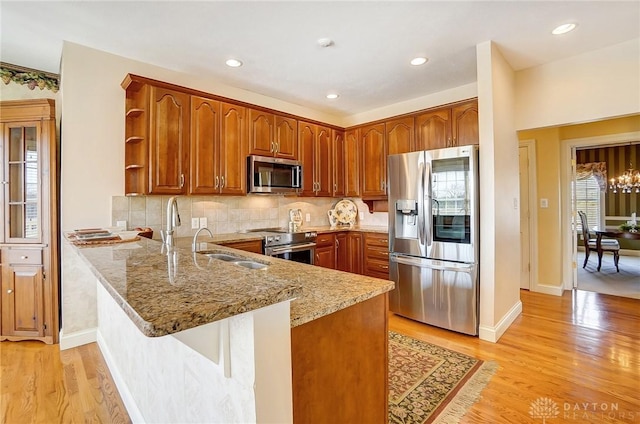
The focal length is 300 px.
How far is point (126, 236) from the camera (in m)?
2.26
